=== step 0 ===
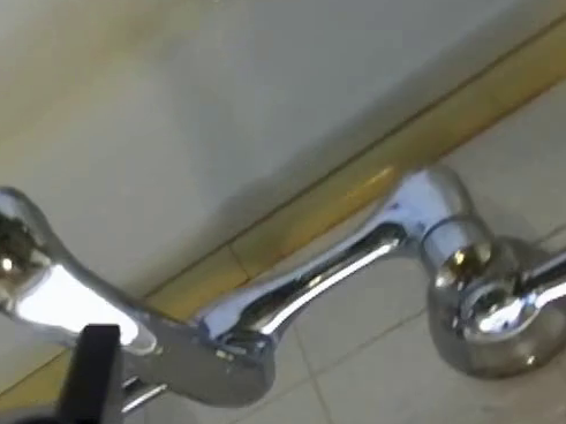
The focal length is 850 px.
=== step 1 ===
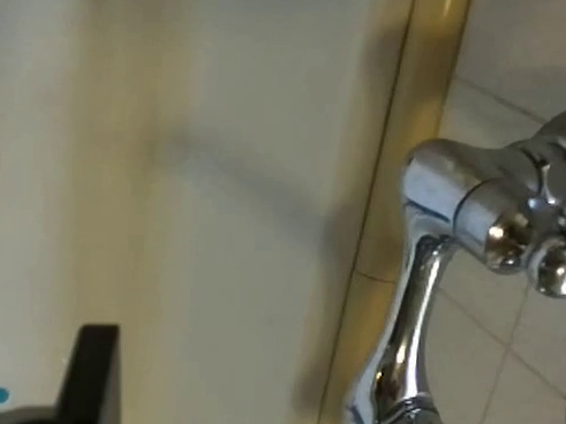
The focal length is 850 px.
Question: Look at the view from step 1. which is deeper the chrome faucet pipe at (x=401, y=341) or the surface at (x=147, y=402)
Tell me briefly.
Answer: I think the surface at (x=147, y=402).

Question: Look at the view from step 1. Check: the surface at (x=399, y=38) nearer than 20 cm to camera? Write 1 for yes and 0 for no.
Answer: 0

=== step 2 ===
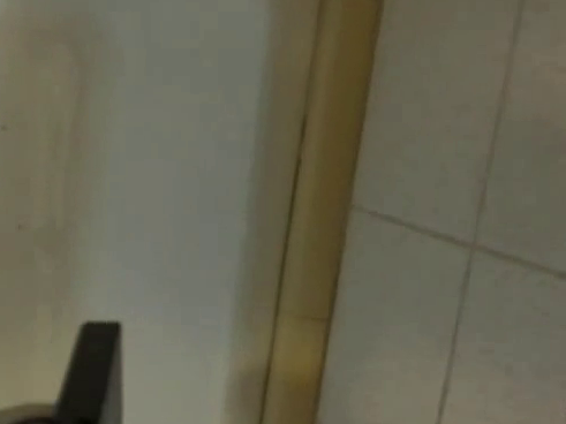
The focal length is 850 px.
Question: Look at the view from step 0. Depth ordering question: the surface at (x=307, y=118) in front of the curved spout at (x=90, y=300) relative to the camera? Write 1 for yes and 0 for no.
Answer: 0

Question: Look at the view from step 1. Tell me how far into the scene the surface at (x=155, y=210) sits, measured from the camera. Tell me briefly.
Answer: 61.9 cm from the camera.

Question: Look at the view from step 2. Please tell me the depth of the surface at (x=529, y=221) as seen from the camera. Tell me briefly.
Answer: 30.3 cm or so.

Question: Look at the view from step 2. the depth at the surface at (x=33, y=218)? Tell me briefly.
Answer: Approximately 52.6 cm.

